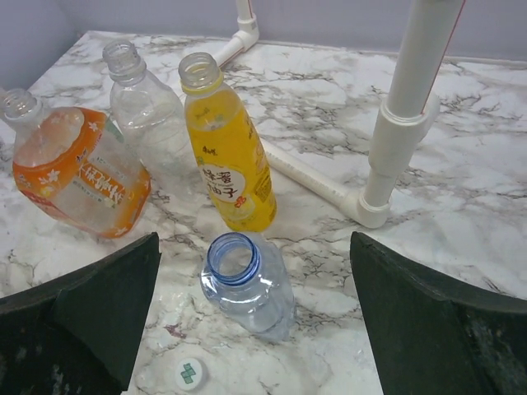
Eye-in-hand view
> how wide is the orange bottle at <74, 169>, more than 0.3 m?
no
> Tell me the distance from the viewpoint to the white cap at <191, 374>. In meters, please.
The white cap at <191, 374> appears at a camera distance of 0.308 m.
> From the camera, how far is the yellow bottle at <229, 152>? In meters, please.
The yellow bottle at <229, 152> is at a depth of 0.269 m.
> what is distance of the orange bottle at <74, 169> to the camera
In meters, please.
The orange bottle at <74, 169> appears at a camera distance of 0.318 m.
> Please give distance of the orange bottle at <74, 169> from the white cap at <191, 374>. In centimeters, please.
The real-world distance between the orange bottle at <74, 169> and the white cap at <191, 374> is approximately 23.1 cm.
